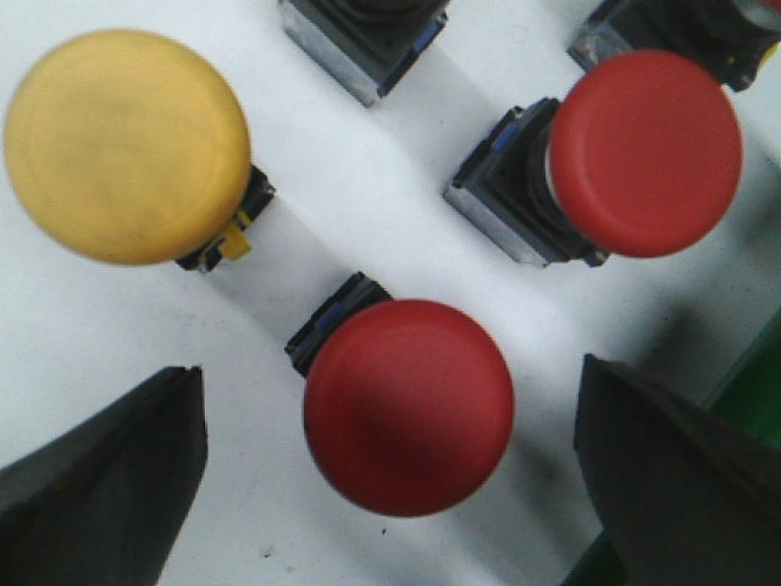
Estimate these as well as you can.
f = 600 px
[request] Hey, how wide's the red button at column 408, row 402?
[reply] about 3.8 centimetres
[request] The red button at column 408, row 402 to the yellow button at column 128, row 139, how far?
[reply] about 6.4 centimetres
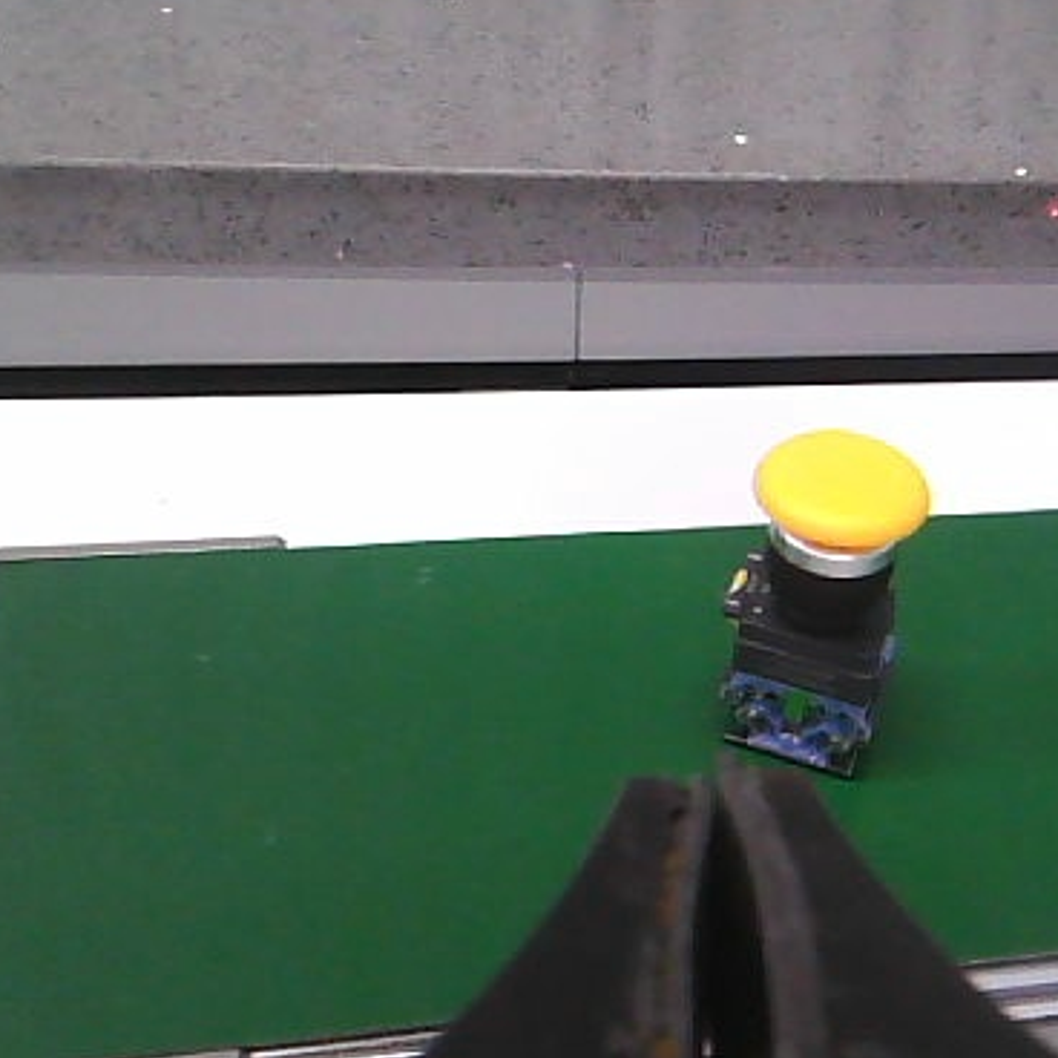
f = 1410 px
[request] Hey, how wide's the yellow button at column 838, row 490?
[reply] about 3.8 centimetres
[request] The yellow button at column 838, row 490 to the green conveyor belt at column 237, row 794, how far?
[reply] about 15.1 centimetres
